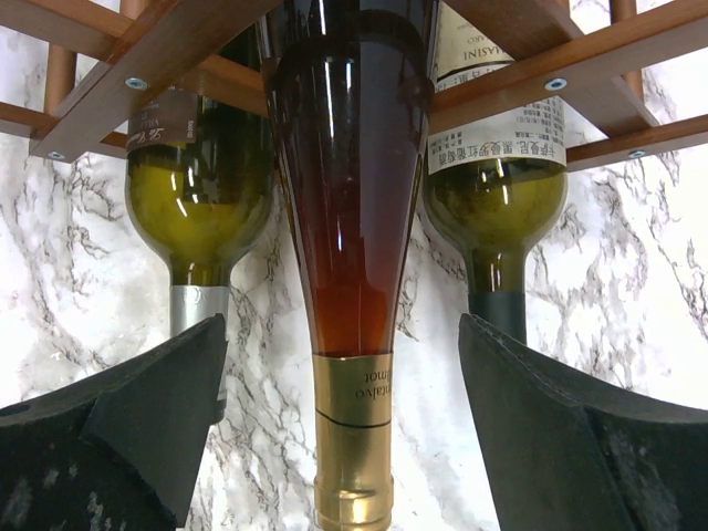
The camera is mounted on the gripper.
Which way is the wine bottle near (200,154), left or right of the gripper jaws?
left

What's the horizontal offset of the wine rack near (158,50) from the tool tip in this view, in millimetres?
57 mm left

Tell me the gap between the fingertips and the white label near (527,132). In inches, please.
about 4.9 in

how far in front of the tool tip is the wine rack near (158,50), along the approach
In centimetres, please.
about 6.0 cm

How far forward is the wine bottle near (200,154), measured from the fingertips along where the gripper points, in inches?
about 3.4 in

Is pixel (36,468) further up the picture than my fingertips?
no

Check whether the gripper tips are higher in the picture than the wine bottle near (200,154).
no

